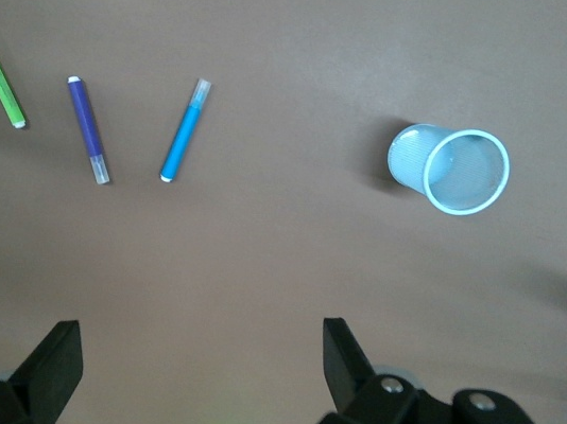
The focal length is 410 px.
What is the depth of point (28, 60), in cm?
48.4
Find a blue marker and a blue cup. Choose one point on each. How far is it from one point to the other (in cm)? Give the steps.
Blue marker: at (190, 119), depth ≈ 48.9 cm
Blue cup: at (459, 169), depth ≈ 48.6 cm
Gap in the image plane ≈ 32.5 cm
Depth gap = 48.9 - 48.6 = 0.3 cm
Total distance = sqrt(gap in the image plane^2 + depth gap^2) = sqrt(32.5^2 + 0.3^2) = 32.5 cm
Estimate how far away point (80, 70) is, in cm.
48.7
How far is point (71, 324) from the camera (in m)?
0.145
